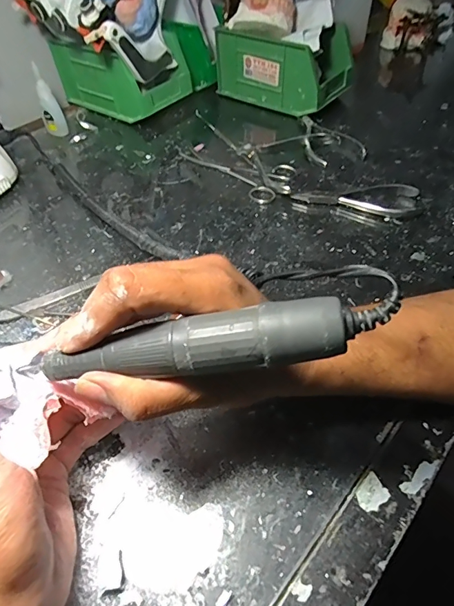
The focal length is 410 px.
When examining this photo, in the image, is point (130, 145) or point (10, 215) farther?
point (130, 145)

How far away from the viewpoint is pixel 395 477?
0.246 meters

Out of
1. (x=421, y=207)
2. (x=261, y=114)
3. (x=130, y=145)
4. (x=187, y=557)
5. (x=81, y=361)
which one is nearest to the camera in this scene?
(x=81, y=361)

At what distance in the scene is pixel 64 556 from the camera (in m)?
0.204

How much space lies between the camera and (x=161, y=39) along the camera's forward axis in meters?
0.546

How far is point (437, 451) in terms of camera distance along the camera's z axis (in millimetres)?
254

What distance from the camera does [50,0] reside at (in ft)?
1.530

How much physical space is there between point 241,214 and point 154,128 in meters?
0.234

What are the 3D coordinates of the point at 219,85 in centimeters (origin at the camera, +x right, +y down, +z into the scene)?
(-1.1, -32.3, 61.0)

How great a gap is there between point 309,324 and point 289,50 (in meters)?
0.475

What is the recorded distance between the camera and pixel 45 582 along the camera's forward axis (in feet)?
0.589

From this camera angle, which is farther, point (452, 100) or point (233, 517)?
point (452, 100)

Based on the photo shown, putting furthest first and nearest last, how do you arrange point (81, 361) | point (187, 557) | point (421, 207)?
point (421, 207), point (187, 557), point (81, 361)

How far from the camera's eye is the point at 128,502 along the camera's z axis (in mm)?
241

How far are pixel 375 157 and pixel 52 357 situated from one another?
0.425 meters

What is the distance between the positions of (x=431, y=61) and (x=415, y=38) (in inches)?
1.92

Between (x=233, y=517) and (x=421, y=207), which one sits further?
(x=421, y=207)

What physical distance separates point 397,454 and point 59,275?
304 mm

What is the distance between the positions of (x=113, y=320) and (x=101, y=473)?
12.2 cm

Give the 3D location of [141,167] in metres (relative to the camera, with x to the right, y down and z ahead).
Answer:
(-0.101, -0.161, 0.490)

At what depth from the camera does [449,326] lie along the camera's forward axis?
239 millimetres

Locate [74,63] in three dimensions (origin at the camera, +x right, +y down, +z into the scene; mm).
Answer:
(-208, -326, 561)

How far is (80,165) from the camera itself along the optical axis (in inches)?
19.71
